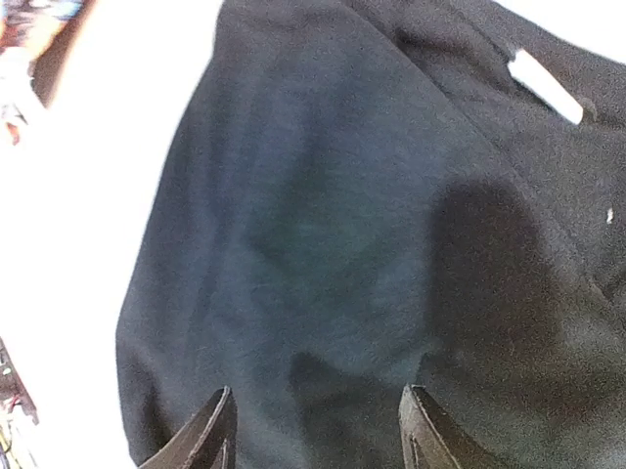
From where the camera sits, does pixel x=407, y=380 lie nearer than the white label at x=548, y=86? no
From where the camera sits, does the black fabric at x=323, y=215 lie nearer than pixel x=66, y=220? yes
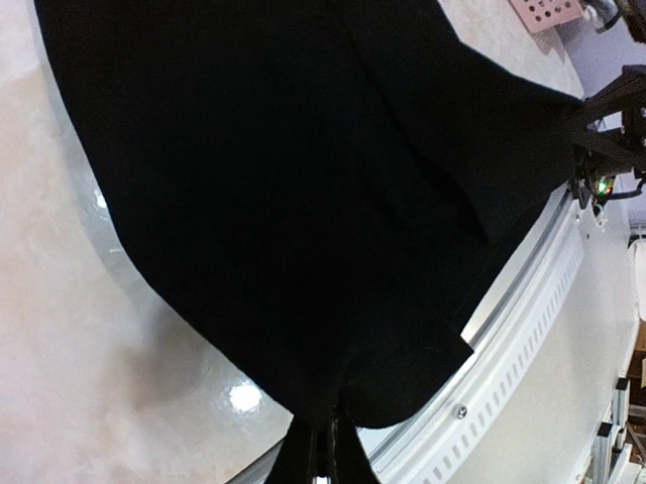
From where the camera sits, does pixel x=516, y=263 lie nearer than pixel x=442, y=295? no
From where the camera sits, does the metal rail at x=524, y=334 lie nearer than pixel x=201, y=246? no
